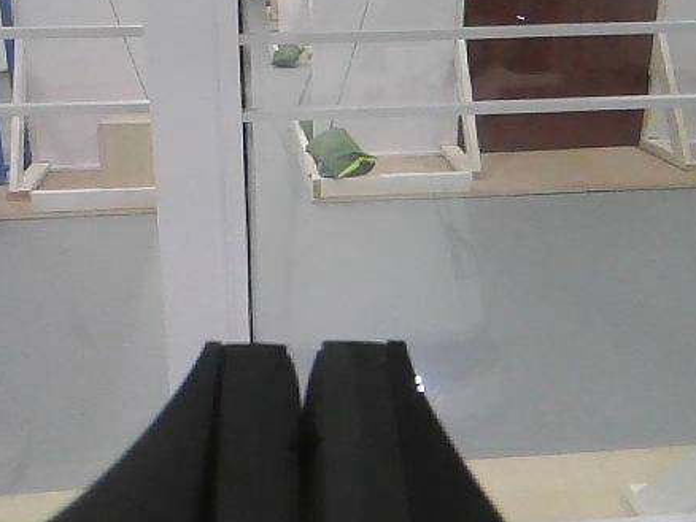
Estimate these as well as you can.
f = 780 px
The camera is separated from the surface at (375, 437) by 9.1 cm.
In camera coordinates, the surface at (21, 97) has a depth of 56.6 cm.
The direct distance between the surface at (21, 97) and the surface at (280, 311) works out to 25.9 cm.
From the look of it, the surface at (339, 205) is 61.5 cm from the camera.
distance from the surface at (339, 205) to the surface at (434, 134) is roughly 9.2 cm
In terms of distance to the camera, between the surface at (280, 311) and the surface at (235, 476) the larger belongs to the surface at (280, 311).
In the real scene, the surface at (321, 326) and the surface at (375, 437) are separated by 56.7 cm, point to point.
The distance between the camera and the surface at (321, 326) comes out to 65.7 cm.
